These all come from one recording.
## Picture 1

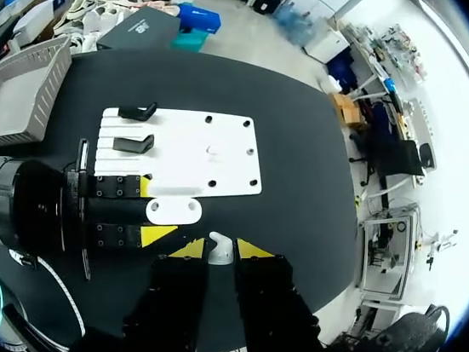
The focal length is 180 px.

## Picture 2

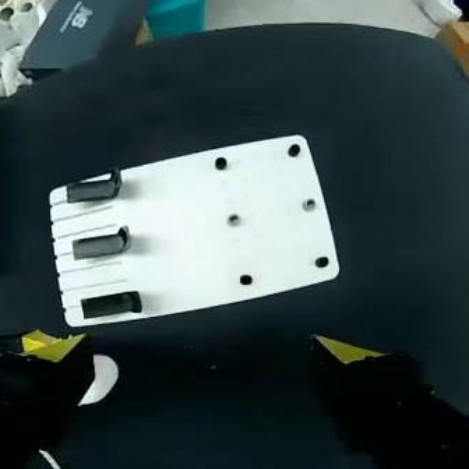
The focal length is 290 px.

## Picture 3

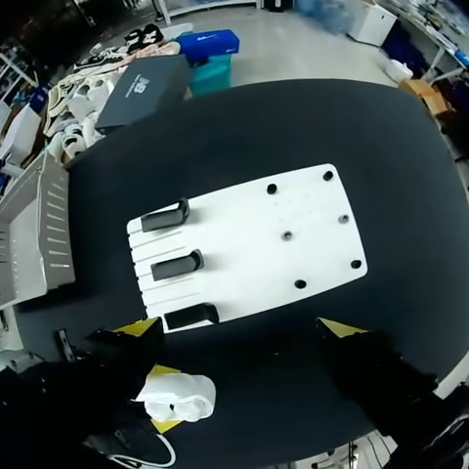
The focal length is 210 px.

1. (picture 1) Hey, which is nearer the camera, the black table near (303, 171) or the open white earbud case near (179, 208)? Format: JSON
{"answer": "open white earbud case"}
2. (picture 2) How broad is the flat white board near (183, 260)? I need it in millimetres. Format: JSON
{"answer_mm": 158}
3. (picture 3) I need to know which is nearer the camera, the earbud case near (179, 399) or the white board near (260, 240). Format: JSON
{"answer": "earbud case"}
